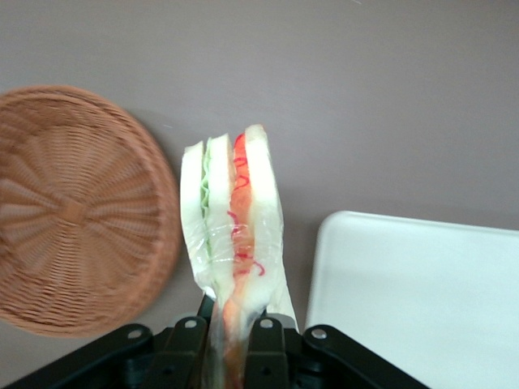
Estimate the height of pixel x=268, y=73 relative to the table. Roughly 0.0 centimetres
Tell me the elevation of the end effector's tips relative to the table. Roughly 24.0 centimetres
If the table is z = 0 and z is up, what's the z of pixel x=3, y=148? Roughly 2.0 centimetres
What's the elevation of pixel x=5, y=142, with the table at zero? Roughly 2.2 centimetres
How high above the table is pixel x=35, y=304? Roughly 3.0 centimetres
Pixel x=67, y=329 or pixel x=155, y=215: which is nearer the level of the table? Pixel x=155, y=215
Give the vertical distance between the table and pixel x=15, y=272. Roughly 1.6 centimetres
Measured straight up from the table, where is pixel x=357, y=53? Roughly 0.0 centimetres
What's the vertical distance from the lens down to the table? Roughly 39.7 centimetres
